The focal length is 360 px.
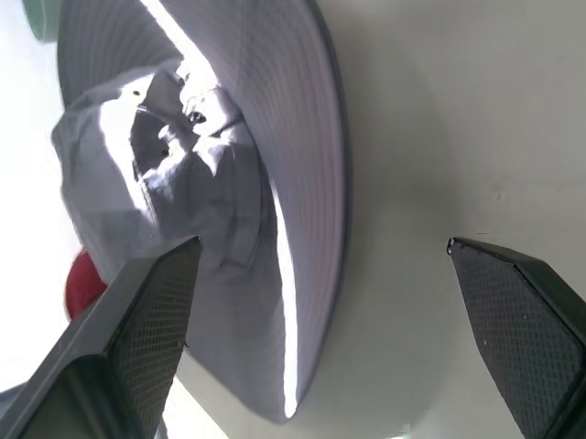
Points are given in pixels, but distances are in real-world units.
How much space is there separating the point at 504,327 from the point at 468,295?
0.016 metres

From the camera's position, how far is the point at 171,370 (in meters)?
0.078

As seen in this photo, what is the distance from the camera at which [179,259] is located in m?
0.083

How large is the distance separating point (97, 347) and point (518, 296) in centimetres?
7.8

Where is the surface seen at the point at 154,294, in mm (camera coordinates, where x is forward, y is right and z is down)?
(69, -27, 14)

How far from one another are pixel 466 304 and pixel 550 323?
0.102 feet

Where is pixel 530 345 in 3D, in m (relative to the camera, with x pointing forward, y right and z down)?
(0.069, 0.046, 0.024)

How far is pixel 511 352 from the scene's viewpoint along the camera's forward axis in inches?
2.96

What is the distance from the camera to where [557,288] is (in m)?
0.068

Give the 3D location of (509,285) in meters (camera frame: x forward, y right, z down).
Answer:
(0.075, 0.046, 0.014)

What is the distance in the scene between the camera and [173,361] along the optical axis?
3.12 inches

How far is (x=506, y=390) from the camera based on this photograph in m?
0.077

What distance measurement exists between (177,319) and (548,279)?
7.8cm

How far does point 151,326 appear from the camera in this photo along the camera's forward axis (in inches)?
2.68

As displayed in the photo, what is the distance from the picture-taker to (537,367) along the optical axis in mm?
67

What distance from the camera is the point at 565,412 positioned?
2.45 inches

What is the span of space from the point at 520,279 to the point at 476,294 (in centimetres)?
1.9
